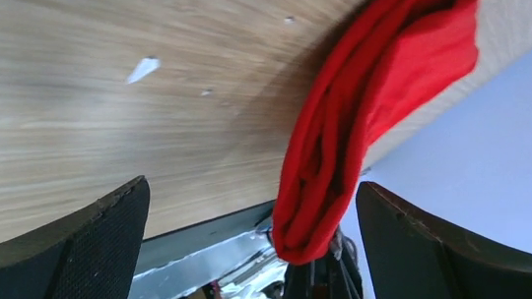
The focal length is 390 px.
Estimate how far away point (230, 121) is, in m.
0.246
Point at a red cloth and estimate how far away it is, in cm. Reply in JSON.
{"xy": [408, 45], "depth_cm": 20.3}
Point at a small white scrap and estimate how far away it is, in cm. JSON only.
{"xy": [150, 64], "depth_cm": 15.4}
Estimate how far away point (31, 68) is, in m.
0.123
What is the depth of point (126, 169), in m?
0.223
